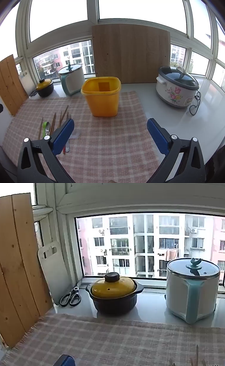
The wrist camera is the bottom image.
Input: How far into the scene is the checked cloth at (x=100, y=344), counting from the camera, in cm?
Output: I'd say 46.7 centimeters.
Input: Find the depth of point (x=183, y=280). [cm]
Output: It's roughly 46.9 centimeters from the lens.
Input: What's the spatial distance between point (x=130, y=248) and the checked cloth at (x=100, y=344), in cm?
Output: Somewhere around 42.2 centimeters.
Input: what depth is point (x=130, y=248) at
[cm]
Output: 74.9 centimeters or so.
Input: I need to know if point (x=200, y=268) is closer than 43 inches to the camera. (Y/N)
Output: Y
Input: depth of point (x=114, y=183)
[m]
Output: I'd say 0.605 meters.
